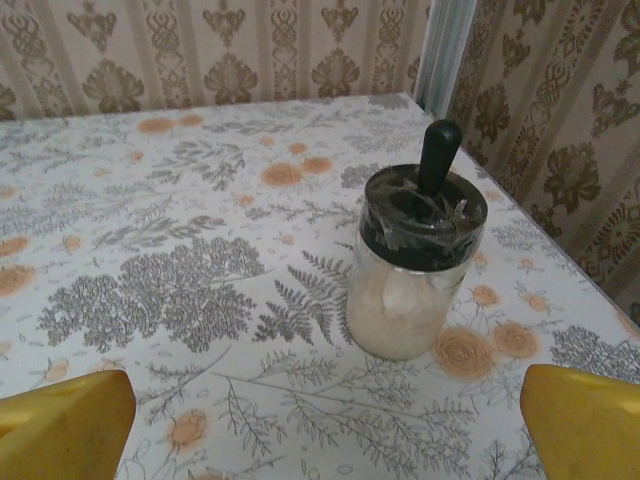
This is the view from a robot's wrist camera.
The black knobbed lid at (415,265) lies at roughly 19 cm from the camera.
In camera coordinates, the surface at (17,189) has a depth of 36 cm.
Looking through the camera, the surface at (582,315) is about 29 cm away.
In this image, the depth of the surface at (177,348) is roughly 25 cm.
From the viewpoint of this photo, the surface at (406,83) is 57 cm away.
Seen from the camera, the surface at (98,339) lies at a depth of 25 cm.
